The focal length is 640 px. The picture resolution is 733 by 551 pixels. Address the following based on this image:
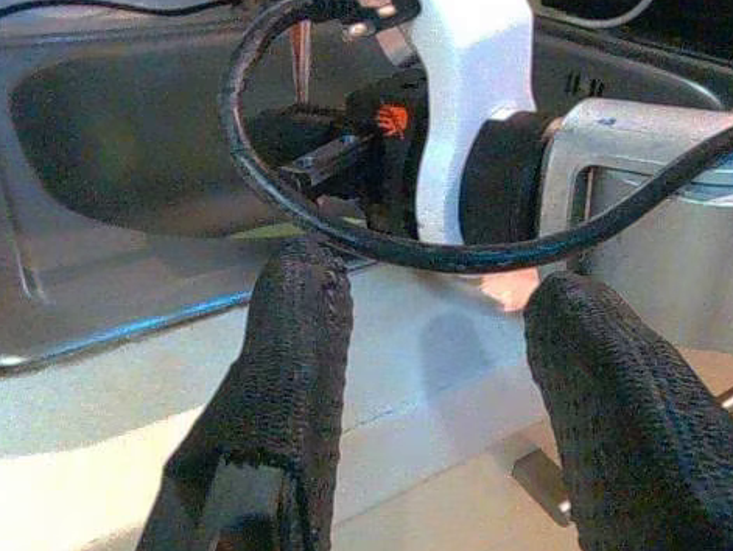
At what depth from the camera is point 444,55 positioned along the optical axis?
178mm

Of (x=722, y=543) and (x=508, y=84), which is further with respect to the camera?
(x=508, y=84)

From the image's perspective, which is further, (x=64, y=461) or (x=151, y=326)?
(x=151, y=326)

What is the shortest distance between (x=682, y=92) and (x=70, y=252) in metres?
0.468

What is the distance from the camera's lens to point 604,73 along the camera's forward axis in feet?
1.812

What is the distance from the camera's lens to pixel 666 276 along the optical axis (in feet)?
0.531

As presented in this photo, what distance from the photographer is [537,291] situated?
100 millimetres

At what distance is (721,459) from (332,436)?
4.3cm

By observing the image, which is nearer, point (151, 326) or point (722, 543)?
point (722, 543)

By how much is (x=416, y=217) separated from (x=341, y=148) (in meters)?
0.032

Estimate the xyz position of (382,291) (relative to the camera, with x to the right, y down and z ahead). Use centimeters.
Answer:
(0.6, 0.6, 22.0)

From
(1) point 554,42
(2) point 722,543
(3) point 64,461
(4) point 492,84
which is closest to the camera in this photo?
(2) point 722,543

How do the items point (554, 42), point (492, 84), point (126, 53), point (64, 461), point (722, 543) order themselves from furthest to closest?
point (554, 42), point (126, 53), point (492, 84), point (64, 461), point (722, 543)

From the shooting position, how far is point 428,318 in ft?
0.693

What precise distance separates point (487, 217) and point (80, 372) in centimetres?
12.6

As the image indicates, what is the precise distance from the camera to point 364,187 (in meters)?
0.209

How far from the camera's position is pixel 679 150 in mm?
152

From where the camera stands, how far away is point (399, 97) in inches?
7.83

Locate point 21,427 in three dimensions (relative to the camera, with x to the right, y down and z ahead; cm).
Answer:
(-8.9, 3.9, 16.5)

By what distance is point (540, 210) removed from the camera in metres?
0.179

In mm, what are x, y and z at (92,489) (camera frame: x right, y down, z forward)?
(-65, 51, 152)

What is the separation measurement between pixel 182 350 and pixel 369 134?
0.089 m

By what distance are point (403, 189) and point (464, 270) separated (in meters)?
0.075
